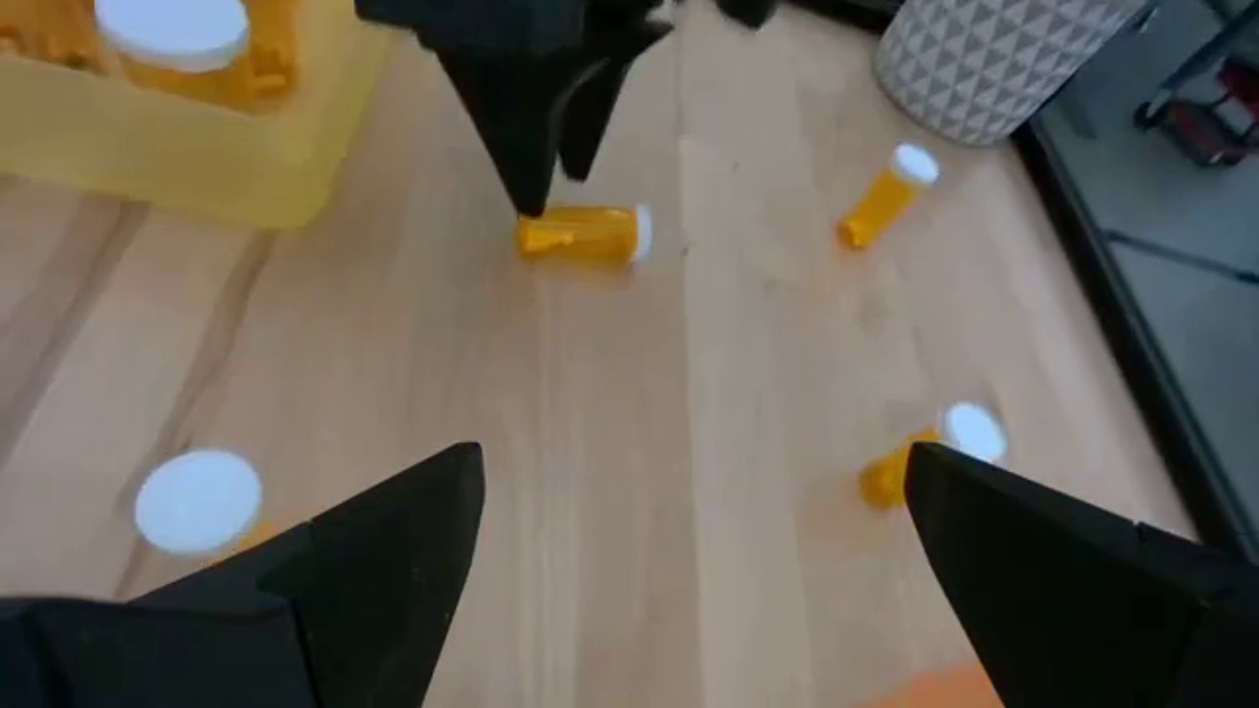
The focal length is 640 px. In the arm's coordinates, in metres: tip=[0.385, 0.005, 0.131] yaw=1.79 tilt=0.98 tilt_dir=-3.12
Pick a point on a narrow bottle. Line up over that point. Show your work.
Narrow bottle: at (181, 40)
Going straight down, the gripper lands at: (546, 627)
Error right in the image ≈ -0.154 m
Error up in the image ≈ 0.167 m
Image right, in the arm's axes = (cos(yaw), sin(yaw)) = (cos(1.79), sin(1.79)) = (-0.217, 0.976)
Image up, in the arm's axes = (-sin(yaw), cos(yaw)) = (-0.976, -0.217)
Move = error right × image right + error up × image up = -0.154 × (-0.217, 0.976) + 0.167 × (-0.976, -0.217) = (-0.130, -0.187) m
New position = tip + move = (0.385, 0.005) + (-0.130, -0.187) = (0.255, -0.182) m
Length of the move = √((-0.130)² + (-0.187)²) = 0.228 m
Lined up already (within 0.02 m)? 0.228 ≥ 0.02, so no
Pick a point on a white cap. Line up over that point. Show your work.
White cap: at (199, 500)
Going straight down, the gripper lands at: (546, 627)
Error right in the image ≈ -0.099 m
Error up in the image ≈ 0.012 m
Image right, in the arm's axes = (cos(yaw), sin(yaw)) = (cos(1.79), sin(1.79)) = (-0.217, 0.976)
Image up, in the arm's axes = (-sin(yaw), cos(yaw)) = (-0.976, -0.217)
Move = error right × image right + error up × image up = -0.099 × (-0.217, 0.976) + 0.012 × (-0.976, -0.217) = (0.010, -0.099) m
New position = tip + move = (0.385, 0.005) + (0.010, -0.099) = (0.395, -0.094) m
Length of the move = √(0.010² + (-0.099)²) = 0.100 m
Lined up already (within 0.02 m)? 0.100 ≥ 0.02, so no
